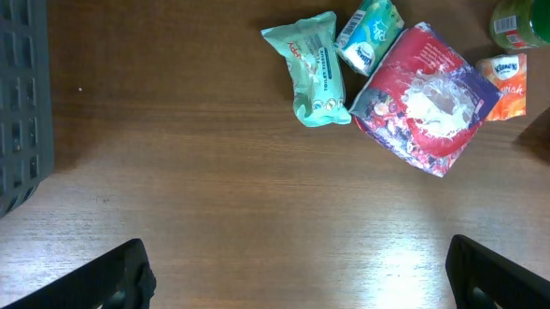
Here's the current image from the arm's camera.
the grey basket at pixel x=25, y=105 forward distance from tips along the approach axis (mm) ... 195
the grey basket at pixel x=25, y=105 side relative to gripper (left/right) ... left
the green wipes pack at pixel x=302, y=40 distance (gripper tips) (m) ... 0.261
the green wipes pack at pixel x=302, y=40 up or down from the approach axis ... up
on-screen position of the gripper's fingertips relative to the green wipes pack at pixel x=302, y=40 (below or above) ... below
